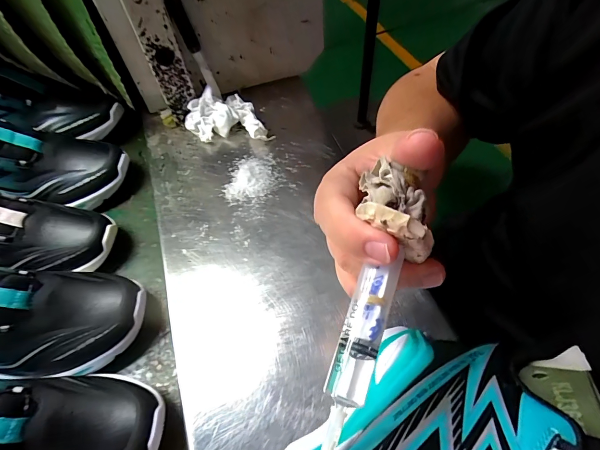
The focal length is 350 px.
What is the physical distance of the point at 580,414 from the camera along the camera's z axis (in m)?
0.159

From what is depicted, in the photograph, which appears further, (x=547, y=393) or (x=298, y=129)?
(x=298, y=129)

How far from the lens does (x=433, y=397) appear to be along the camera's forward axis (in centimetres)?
17.1

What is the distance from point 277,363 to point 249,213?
6.48 inches

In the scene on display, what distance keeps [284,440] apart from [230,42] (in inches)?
17.72

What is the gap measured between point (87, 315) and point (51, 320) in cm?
2.8

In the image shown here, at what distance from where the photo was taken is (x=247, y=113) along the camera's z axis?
1.493 feet

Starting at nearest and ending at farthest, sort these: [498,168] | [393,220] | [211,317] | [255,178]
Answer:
[393,220]
[211,317]
[498,168]
[255,178]

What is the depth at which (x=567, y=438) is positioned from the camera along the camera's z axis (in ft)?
0.447

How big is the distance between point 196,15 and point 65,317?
0.353 metres

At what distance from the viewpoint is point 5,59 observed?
1.345 feet

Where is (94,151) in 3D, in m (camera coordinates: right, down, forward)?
(-0.254, -0.091, 0.430)

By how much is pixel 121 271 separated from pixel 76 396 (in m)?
0.148

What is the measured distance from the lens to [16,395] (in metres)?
0.255

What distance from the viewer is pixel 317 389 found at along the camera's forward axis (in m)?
0.286

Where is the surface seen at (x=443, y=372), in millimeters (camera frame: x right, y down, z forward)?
(78, 80, 189)

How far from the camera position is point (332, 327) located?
12.26 inches

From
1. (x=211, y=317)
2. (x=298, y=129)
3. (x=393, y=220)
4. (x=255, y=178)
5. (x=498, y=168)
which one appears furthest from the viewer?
(x=298, y=129)

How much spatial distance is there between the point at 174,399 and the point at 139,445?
5.3 centimetres

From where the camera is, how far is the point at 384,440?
0.148m

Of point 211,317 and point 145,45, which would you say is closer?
point 211,317

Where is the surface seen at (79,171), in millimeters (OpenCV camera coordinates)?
(-263, -64, 414)

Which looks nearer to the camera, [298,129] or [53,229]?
[53,229]
